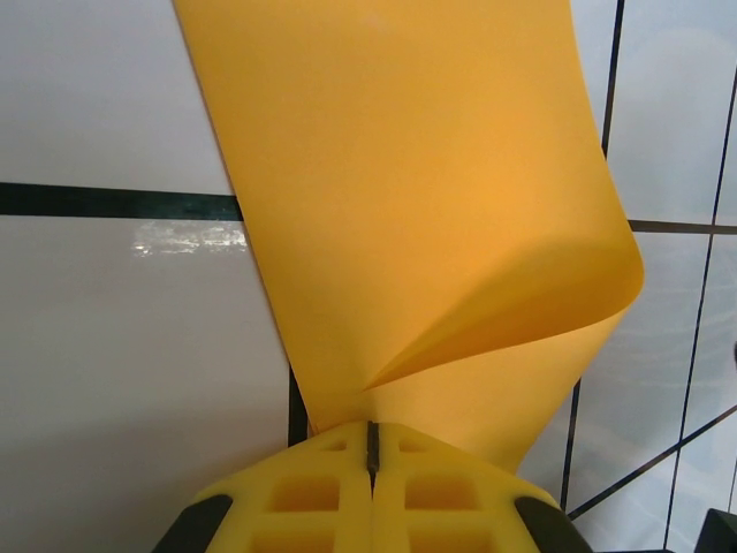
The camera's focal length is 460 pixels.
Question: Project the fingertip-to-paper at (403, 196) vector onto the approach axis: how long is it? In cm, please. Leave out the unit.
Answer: 2.3

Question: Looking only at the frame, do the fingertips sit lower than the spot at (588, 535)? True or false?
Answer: False

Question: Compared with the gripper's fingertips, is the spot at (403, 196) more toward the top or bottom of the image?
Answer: Top

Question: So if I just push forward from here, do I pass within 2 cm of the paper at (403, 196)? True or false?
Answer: False

